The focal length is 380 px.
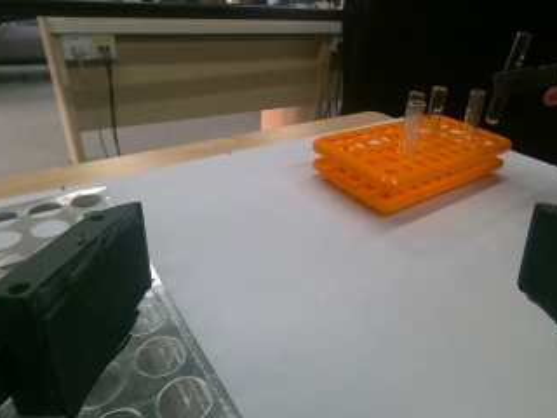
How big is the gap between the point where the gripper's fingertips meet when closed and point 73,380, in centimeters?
7.3

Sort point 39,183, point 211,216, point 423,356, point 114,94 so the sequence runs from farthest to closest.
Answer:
point 114,94
point 39,183
point 211,216
point 423,356

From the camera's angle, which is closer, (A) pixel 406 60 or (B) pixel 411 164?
(B) pixel 411 164

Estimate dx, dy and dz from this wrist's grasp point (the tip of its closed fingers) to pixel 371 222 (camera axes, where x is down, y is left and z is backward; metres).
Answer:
(0.011, -0.081, -0.273)

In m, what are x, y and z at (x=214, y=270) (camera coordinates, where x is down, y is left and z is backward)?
(0.050, 0.051, -0.308)

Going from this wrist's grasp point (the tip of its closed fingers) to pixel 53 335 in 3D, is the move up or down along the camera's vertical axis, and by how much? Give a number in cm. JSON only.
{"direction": "down", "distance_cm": 1.8}

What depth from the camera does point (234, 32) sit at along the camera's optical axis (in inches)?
63.32

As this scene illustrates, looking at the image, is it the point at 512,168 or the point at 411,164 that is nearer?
the point at 411,164

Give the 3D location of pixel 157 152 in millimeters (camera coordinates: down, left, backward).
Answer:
(-81, 173, -549)

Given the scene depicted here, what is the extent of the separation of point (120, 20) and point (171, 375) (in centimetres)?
151.9

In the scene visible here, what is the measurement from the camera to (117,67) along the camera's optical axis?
145.0 cm

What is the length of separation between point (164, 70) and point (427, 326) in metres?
1.545

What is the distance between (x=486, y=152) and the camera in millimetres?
445

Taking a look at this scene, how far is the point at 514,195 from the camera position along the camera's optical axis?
44.7cm

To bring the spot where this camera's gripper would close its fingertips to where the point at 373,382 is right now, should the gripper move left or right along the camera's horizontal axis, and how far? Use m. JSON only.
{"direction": "right", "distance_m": 0.043}

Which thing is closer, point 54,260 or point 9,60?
point 54,260

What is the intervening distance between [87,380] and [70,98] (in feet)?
5.246

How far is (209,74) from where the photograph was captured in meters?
1.654

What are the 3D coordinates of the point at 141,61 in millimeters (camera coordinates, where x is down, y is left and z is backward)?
(-572, 529, -1485)

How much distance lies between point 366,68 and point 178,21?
0.756 m

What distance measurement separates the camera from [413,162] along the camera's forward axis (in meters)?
0.401

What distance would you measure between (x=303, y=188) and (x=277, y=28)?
146.2cm

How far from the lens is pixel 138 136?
234.1 centimetres

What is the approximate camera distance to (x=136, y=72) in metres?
1.494

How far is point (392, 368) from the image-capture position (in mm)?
236

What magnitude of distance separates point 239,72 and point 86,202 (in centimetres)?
159.9

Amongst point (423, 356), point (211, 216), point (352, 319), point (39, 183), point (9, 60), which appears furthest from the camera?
point (9, 60)
